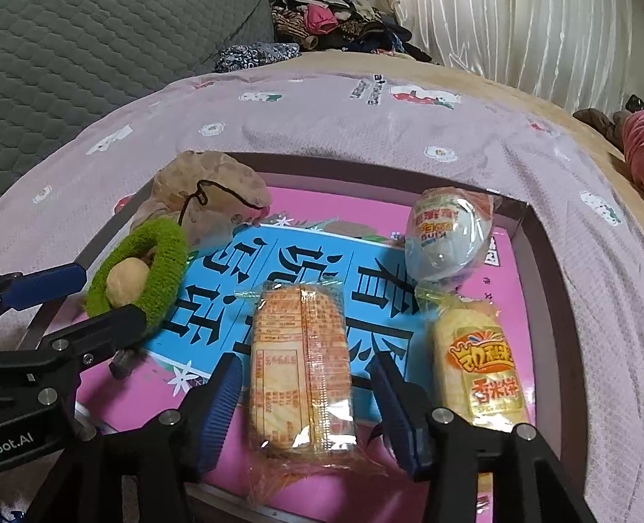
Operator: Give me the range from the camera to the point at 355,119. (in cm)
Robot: 34.7
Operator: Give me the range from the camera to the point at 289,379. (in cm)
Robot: 10.3
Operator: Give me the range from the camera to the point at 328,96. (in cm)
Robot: 43.0
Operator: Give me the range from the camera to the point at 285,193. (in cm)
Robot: 23.7
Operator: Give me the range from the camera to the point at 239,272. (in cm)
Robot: 18.0
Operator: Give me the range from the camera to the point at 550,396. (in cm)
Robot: 10.9
